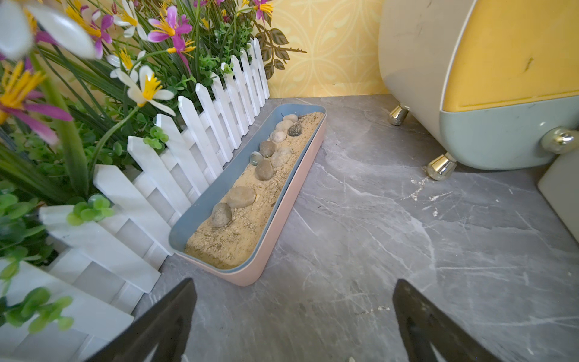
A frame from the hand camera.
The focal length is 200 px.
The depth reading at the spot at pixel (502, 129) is 181 mm.
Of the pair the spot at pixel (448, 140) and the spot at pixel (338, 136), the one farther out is the spot at pixel (338, 136).
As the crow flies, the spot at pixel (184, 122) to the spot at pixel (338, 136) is 231 mm.
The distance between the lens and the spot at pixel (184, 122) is 242 mm.
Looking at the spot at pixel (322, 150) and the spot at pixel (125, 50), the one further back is the spot at pixel (322, 150).
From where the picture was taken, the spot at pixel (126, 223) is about 179 mm away.
